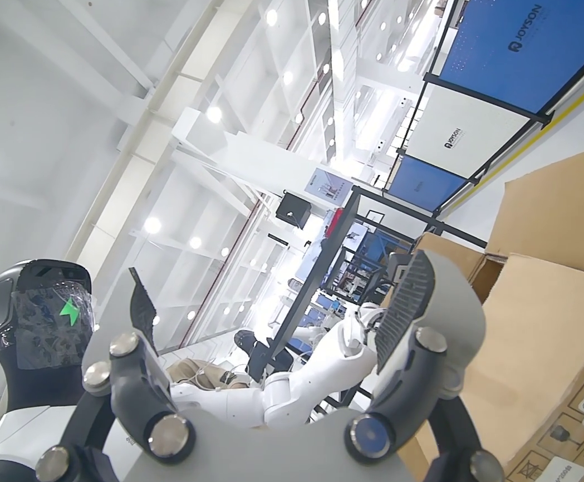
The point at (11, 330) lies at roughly 41.4 cm from the camera.
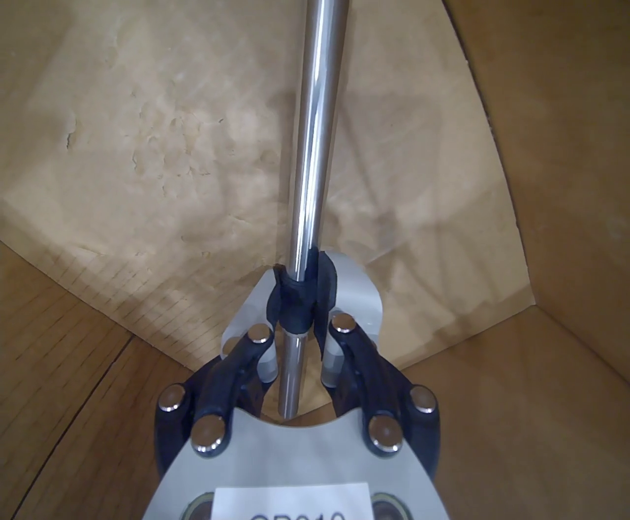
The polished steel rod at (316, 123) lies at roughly 9.1 cm from the camera.
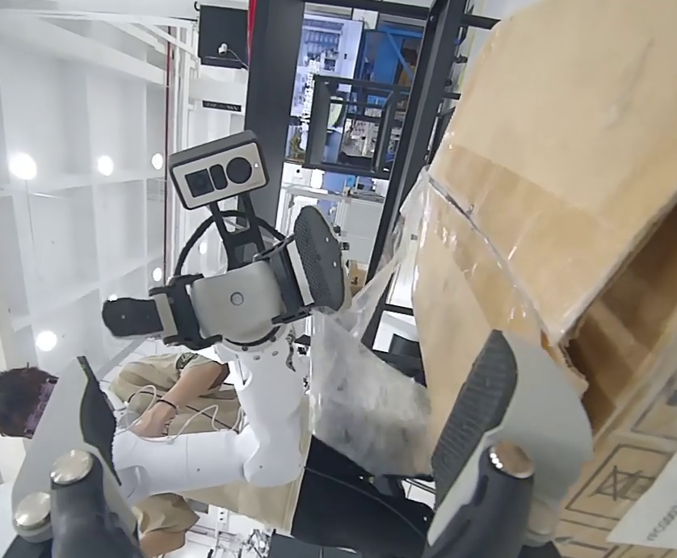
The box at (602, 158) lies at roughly 12.0 cm from the camera.
